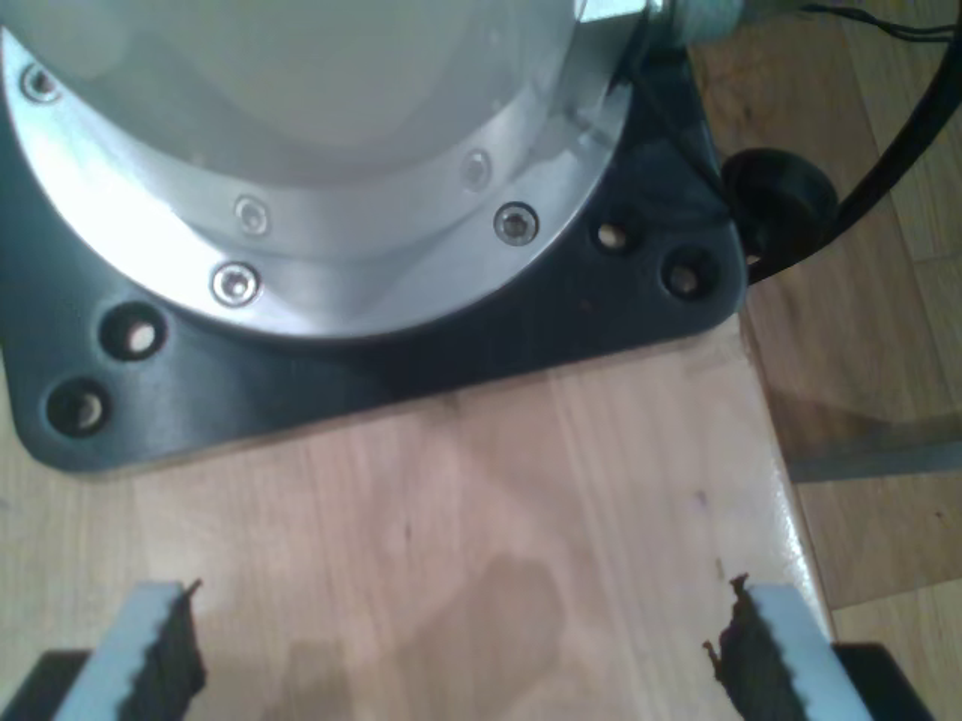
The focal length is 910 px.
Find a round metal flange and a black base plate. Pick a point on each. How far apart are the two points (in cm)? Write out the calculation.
Round metal flange: at (316, 286), depth ≈ 17.3 cm
Black base plate: at (215, 386), depth ≈ 18.0 cm
Offset across the image ≈ 2.8 cm
Depth offset = 18.0 - 17.3 = 0.7 cm
Straight-line distance = √(offset across the image² + depth offset²) = √(2.8² + 0.7²) = 2.9 cm
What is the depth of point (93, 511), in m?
0.179
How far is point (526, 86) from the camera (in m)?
0.149
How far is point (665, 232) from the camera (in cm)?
19.3
